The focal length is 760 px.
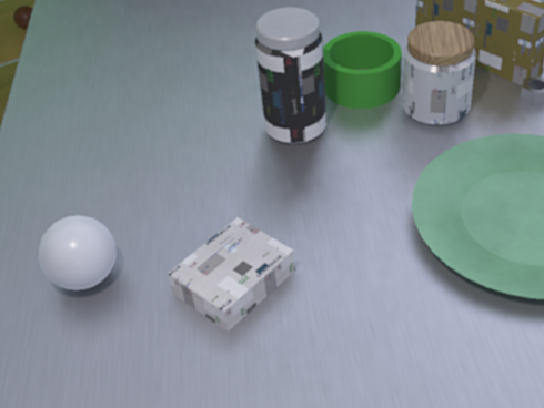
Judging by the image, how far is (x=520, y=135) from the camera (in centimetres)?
79.6

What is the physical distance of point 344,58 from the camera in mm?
924

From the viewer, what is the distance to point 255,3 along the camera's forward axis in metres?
1.081

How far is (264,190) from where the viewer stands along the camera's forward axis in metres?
0.790

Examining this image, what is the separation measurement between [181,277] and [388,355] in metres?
0.191

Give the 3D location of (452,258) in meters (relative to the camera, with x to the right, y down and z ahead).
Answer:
(0.163, 0.050, 0.680)

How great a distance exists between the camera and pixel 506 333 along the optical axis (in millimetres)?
633

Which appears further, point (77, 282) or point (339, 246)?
point (339, 246)

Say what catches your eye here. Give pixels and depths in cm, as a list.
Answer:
- jar [439,72]: 79.0 cm
- box [491,20]: 86.6 cm

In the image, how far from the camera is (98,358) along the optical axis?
65.4 cm

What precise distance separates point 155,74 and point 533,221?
502 mm

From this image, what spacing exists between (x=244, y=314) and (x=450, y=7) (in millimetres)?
470

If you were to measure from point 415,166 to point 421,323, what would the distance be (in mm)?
206

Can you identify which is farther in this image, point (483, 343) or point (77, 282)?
point (77, 282)

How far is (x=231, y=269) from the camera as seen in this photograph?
26.57 inches

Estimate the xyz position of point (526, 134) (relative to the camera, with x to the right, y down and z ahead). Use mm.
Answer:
(272, -74, 796)

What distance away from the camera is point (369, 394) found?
604 millimetres
